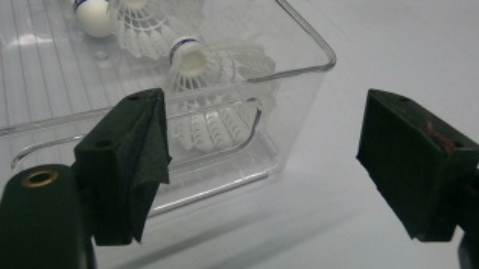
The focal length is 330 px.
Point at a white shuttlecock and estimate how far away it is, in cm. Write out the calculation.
Pixel: (157, 0)
Edge pixels: (110, 13), (201, 13)
Apparent span = 201 - 110 = 91 px
Real span: about 6.2 cm
Depth = focal length * real span / apparent span = 330 * 6.2 / 91 = 22.5 cm
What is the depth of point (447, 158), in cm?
7.4
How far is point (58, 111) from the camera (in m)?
0.188
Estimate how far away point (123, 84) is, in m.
0.212
